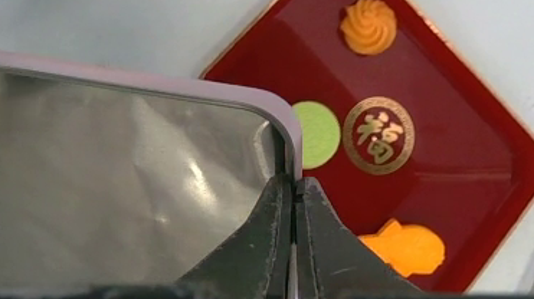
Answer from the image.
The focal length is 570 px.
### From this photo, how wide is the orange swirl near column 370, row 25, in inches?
about 1.5 in

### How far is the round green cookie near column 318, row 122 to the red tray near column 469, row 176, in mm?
about 129 mm

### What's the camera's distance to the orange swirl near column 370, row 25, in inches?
about 15.5 in

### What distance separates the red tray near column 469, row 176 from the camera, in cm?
about 42.3 cm

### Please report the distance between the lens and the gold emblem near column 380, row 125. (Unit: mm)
about 404 mm

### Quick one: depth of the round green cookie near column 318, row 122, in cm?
about 38.2 cm

